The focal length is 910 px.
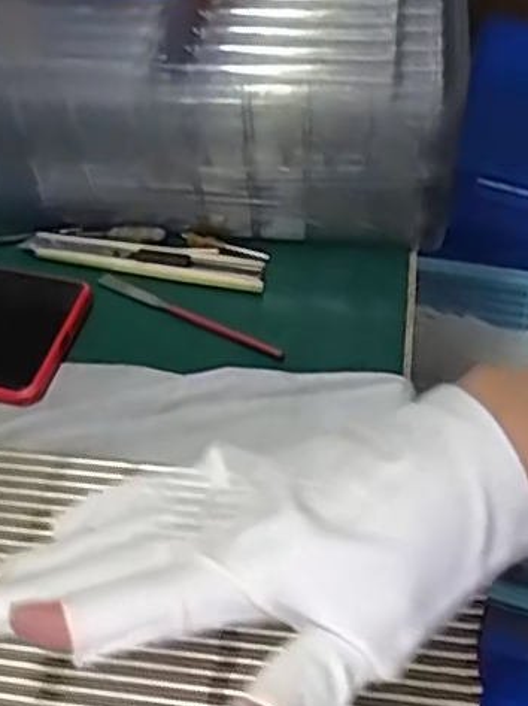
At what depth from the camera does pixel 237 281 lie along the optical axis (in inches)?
17.96

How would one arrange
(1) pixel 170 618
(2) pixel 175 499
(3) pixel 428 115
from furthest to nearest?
(3) pixel 428 115 > (2) pixel 175 499 > (1) pixel 170 618

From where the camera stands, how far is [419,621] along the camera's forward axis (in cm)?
25.8

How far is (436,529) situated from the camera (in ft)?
0.866

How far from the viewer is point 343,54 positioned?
44.2 centimetres

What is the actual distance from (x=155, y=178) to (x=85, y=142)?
41 mm

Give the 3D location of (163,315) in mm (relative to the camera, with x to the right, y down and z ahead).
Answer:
(-50, -18, 449)

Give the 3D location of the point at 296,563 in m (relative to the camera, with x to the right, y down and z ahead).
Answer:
(0.009, 0.060, 0.259)

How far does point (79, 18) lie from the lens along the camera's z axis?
18.10 inches

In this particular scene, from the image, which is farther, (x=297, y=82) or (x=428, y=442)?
(x=297, y=82)

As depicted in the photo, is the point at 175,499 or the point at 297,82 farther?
the point at 297,82

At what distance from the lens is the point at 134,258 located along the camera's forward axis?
0.467 meters

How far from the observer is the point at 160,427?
396 millimetres

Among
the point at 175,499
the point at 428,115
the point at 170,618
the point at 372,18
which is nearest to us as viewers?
the point at 170,618

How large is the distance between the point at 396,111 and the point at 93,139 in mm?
145

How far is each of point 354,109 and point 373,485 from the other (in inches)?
8.19

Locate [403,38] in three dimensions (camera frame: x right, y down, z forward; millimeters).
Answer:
(69, -155, 447)

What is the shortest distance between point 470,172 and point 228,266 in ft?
2.626

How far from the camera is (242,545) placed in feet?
0.860

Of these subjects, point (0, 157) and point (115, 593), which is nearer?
point (115, 593)

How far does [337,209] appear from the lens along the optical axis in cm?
45.5

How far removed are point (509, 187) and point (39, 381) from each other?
0.919 metres

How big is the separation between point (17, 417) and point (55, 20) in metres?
0.206
